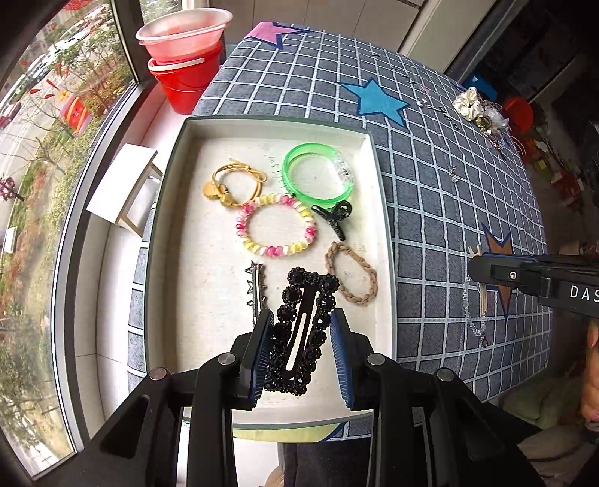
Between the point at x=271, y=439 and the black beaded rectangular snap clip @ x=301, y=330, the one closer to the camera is the black beaded rectangular snap clip @ x=301, y=330.
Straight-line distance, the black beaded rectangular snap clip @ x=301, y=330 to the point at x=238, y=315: 3.9 inches.
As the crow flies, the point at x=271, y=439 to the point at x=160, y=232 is 8.6 inches.
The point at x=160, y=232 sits 7.1 inches from the camera.
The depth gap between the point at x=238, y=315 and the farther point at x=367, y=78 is 4.9 inches.
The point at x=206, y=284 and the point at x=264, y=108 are 9.2 inches apart.
